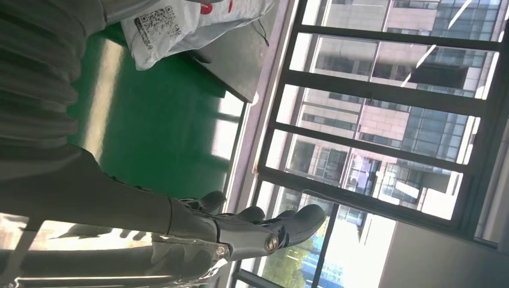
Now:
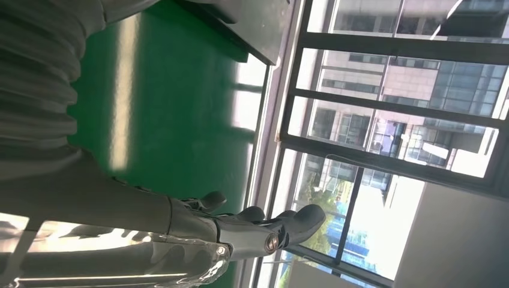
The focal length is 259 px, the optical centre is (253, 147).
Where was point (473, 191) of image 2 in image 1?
[441, 232]
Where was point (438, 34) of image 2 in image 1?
[409, 81]
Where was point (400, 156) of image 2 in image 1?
[375, 192]
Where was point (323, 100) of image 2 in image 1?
[302, 135]
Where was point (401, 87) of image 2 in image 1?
[377, 126]
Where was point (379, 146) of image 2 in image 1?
[355, 182]
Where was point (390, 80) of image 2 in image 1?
[366, 118]
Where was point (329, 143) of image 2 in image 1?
[306, 177]
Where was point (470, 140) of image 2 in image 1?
[439, 181]
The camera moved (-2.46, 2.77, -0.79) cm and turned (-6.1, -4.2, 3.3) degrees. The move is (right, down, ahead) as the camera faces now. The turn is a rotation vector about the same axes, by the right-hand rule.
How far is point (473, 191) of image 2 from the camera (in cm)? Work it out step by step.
Match in image 1: (441, 232)
Lens distortion: small
Corrected for the turn = (441, 232) rotated by (6.1, 4.2, -3.3) degrees = (470, 195)
Shift in y = 195 - 191 = 4 px, too small to triangulate
Depth by eye ≈ 220.6 cm
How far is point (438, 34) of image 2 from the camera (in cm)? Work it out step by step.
Match in image 1: (409, 81)
Lens distortion: small
Corrected for the turn = (409, 81) rotated by (6.1, 4.2, -3.3) degrees = (437, 36)
Shift in y = 36 - 34 = 2 px, too small to triangulate
Depth by eye ≈ 251.3 cm
